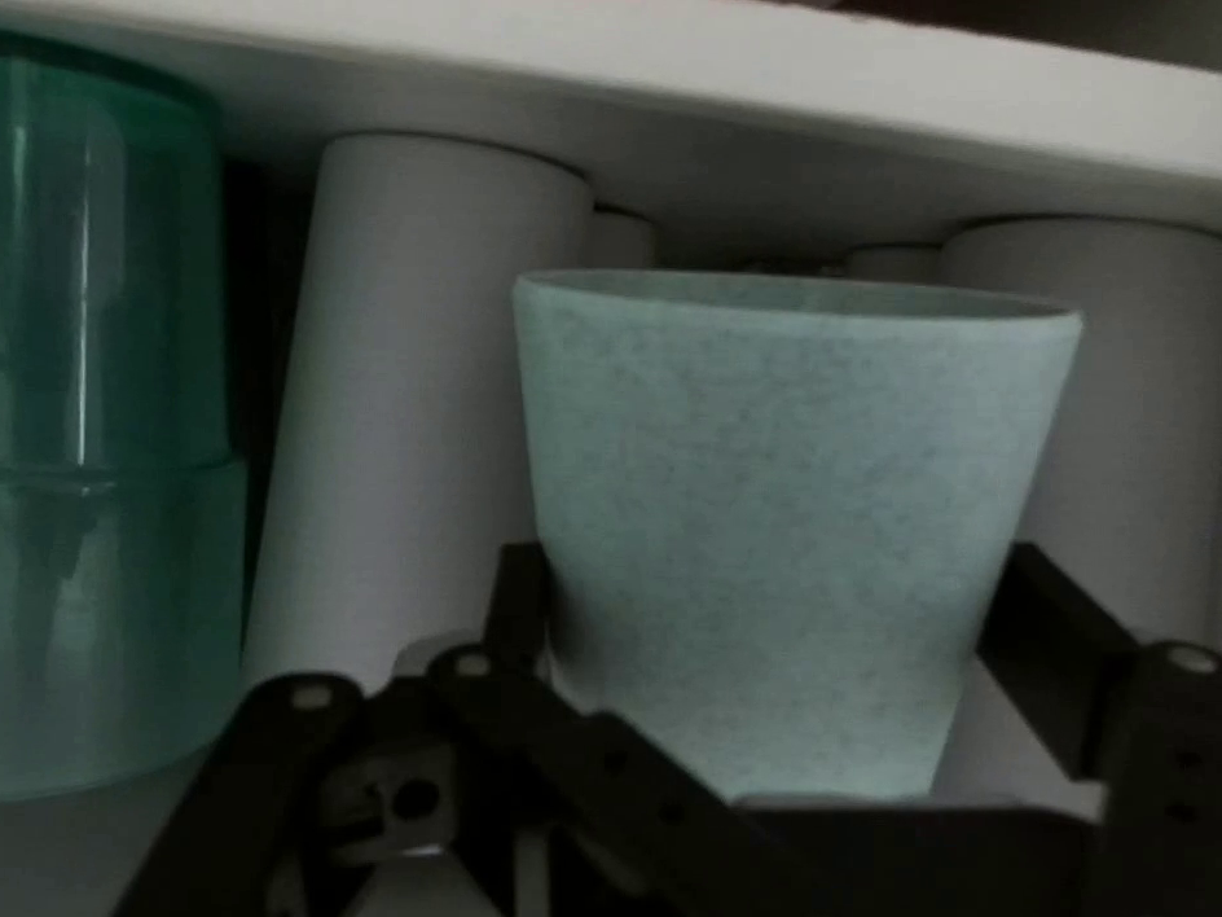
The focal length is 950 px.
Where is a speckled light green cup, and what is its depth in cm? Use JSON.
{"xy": [787, 426], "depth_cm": 11.7}
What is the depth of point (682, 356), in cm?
11.8
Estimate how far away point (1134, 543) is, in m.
0.22
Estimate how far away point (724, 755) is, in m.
0.14
